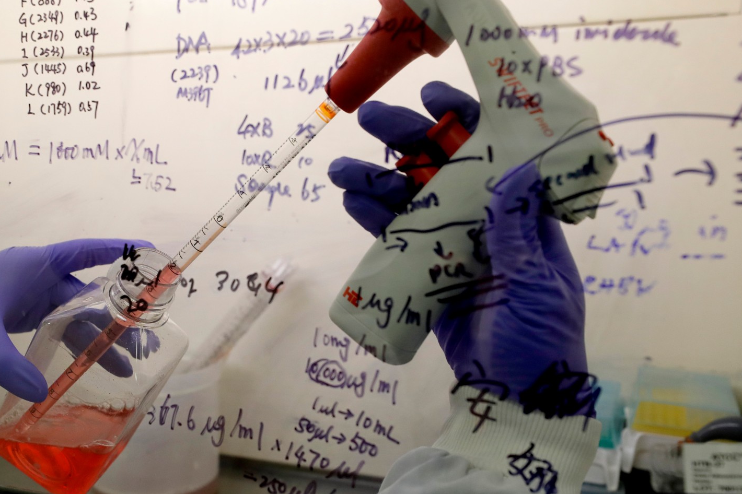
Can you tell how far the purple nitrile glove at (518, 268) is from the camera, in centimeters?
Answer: About 30.5 cm.
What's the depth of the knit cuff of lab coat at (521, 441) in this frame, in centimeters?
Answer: About 31.2 cm.
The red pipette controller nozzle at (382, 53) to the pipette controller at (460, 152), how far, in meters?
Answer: About 0.066 m.
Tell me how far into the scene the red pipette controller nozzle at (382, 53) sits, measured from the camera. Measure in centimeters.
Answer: About 33.7 cm.
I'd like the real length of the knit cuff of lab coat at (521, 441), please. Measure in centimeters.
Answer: About 6.9 cm.
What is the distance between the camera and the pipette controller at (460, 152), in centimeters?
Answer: About 31.3 cm.
